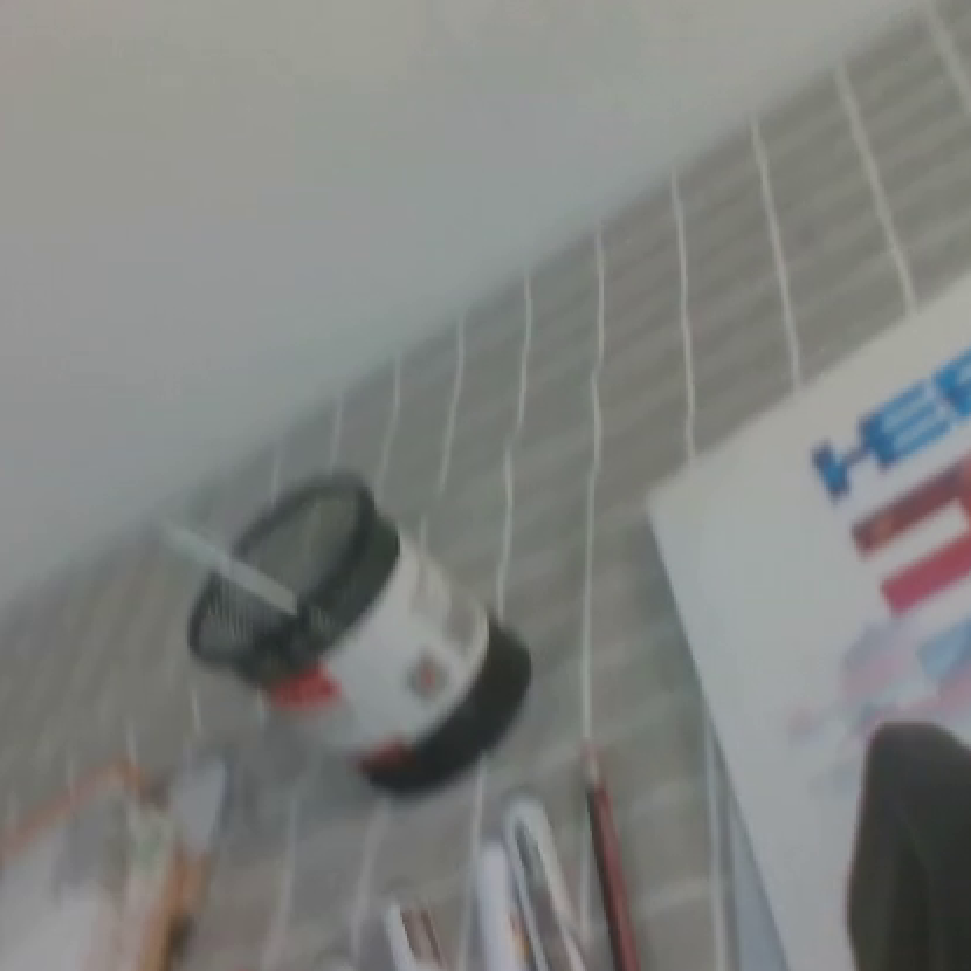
How broad is the pen holder in centimetres? Round it. Number only.
8

How long is the pen holder in reality in centimetres? Round it. Number only.
12

Which is the more distant of the white HEEC booklet and the pen holder?
pen holder

